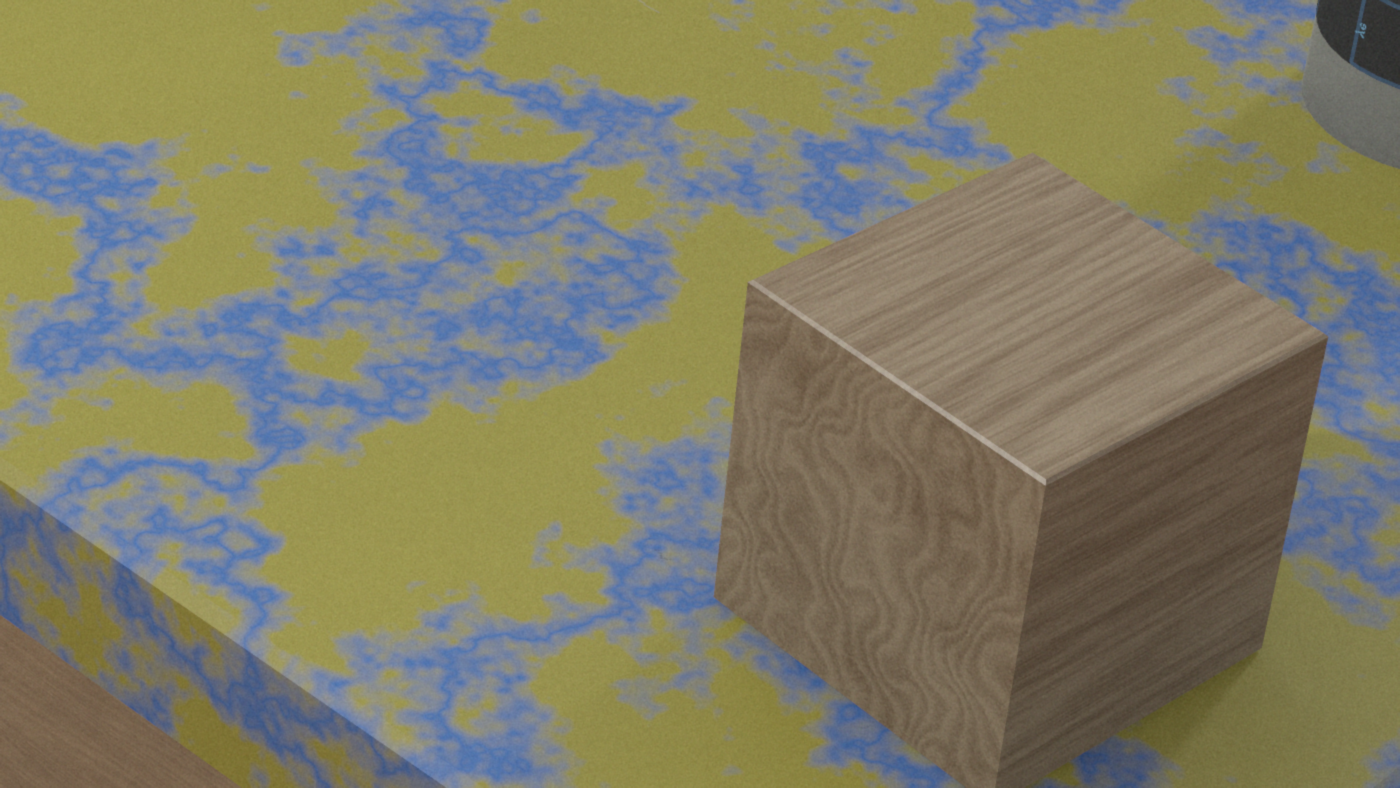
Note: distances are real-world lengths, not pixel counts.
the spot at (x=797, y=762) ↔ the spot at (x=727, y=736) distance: 0.4 inches
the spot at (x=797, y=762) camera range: 21.5 inches
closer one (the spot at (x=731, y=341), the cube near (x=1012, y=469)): The cube near (x=1012, y=469)
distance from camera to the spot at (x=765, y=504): 21.8 inches
